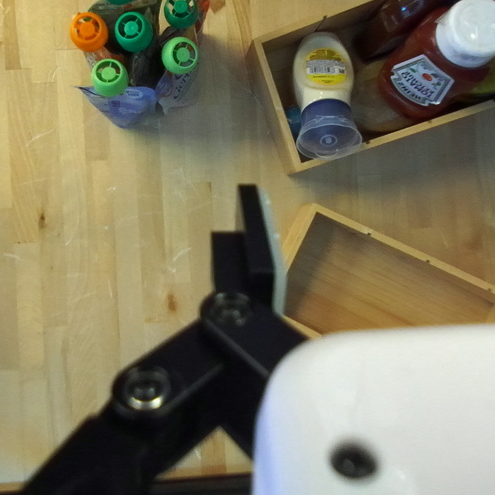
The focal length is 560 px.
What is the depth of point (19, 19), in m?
0.64
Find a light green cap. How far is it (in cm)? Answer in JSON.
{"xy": [109, 74], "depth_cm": 48.8}
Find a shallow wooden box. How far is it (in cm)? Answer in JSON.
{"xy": [368, 284], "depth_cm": 63.4}
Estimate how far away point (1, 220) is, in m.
0.63
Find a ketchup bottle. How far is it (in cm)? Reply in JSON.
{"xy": [432, 70], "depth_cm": 50.0}
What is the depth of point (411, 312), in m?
0.64
